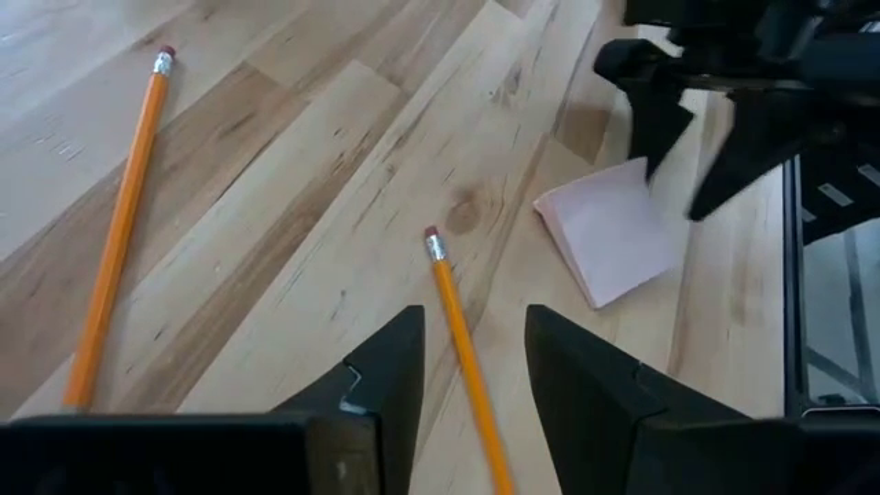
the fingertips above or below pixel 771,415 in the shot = Above.
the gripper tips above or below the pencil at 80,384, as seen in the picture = Above.
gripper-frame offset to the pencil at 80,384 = Left by 15 cm, down by 5 cm and forward by 4 cm.
